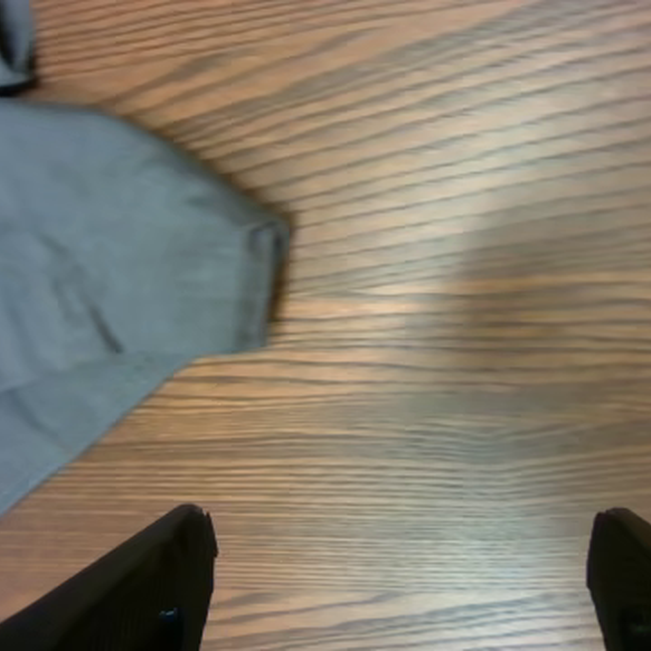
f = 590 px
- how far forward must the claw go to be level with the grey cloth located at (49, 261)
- 0.225 meters.
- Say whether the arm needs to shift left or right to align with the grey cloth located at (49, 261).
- Left.
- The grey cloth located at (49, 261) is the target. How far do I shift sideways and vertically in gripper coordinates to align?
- Left 0.189 meters / down 0.029 meters.
